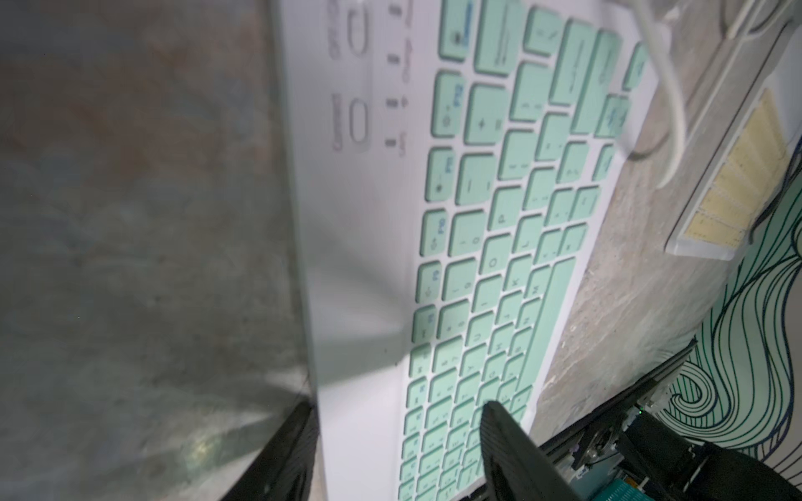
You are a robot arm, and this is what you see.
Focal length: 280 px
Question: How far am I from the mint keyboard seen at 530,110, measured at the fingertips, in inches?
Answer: roughly 4.1 inches

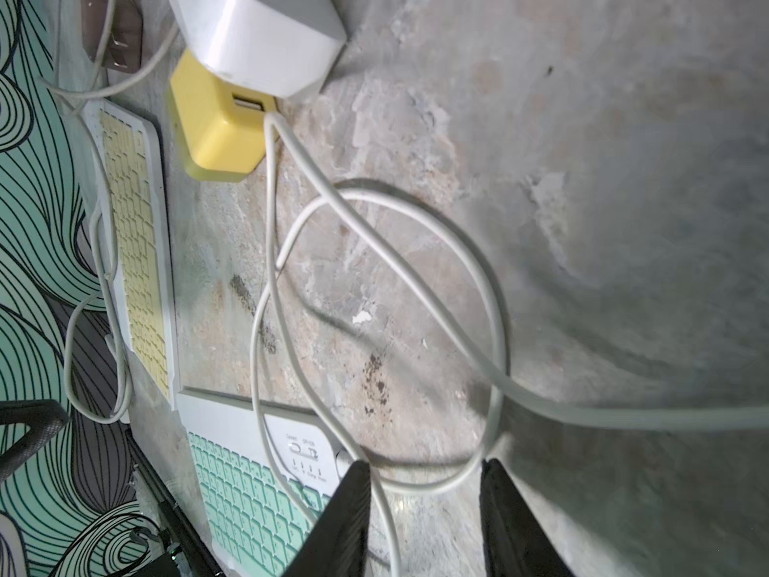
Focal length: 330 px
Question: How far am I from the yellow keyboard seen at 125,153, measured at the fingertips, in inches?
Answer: roughly 13.0 inches

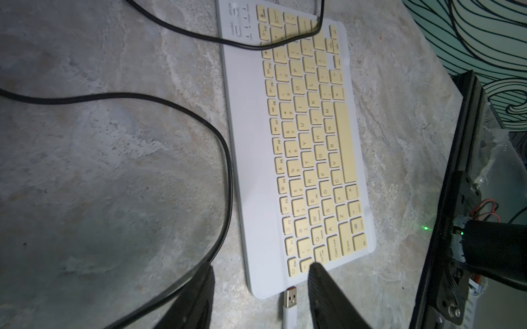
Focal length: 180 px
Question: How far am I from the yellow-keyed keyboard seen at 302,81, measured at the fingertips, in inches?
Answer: roughly 6.5 inches

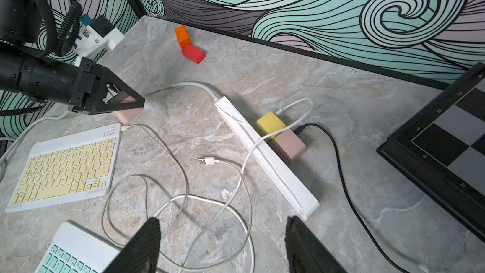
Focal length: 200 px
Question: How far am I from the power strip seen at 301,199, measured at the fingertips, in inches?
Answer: roughly 8.0 inches

